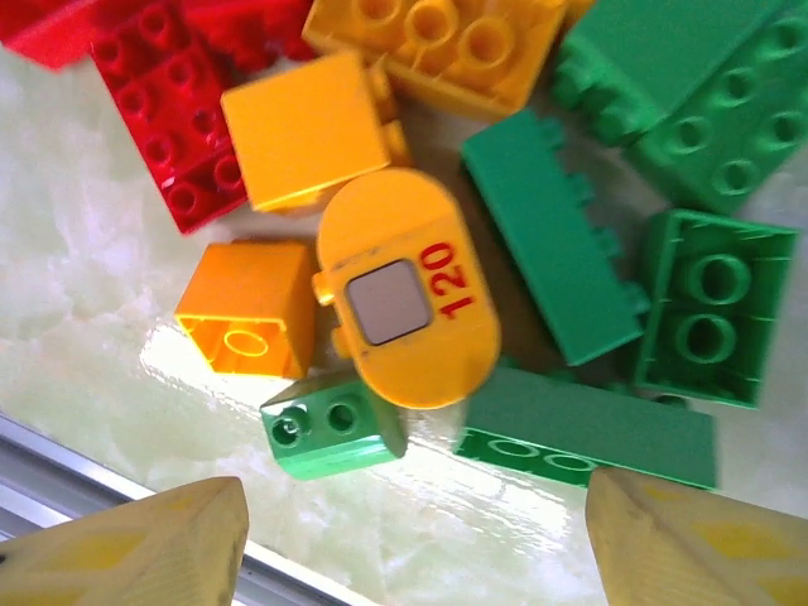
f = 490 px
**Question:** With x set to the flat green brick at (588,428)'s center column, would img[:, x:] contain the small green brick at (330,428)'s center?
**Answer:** no

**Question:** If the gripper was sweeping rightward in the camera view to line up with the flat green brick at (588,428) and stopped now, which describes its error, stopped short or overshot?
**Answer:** stopped short

